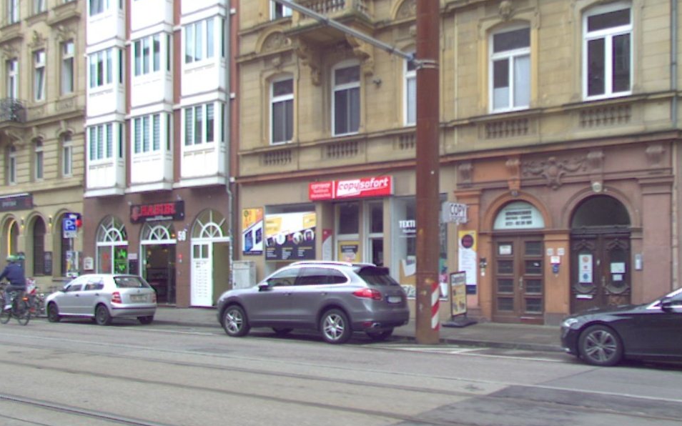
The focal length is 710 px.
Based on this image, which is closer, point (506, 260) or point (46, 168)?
point (506, 260)

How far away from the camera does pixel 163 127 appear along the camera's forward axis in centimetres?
2569

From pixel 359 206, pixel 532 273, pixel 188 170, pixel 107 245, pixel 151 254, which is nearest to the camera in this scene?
pixel 532 273

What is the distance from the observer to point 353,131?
21408 mm

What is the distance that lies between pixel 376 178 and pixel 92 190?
1311 cm

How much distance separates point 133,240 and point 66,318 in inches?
248

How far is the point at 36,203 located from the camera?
31.4 metres

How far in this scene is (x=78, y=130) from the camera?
97.8 feet

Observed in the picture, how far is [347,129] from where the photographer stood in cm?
2268

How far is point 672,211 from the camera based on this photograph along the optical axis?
15362mm

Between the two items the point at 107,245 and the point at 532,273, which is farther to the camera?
the point at 107,245

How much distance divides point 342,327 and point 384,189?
603 centimetres

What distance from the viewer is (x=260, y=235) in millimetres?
23051

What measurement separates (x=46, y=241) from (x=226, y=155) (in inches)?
446

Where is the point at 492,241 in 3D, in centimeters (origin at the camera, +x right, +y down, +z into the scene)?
(391, 70, 1812)

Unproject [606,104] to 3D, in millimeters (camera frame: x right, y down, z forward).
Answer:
(6078, -2387, 16276)

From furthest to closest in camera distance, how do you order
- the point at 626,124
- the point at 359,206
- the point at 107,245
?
the point at 107,245 → the point at 359,206 → the point at 626,124

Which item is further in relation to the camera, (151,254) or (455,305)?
(151,254)

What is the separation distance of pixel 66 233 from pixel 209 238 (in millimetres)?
4940

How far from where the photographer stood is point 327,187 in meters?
21.2

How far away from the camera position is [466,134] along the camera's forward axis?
1855cm

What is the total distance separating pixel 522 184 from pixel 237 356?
8.54 meters

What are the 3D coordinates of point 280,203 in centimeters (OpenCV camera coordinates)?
(-188, -28, 2260)
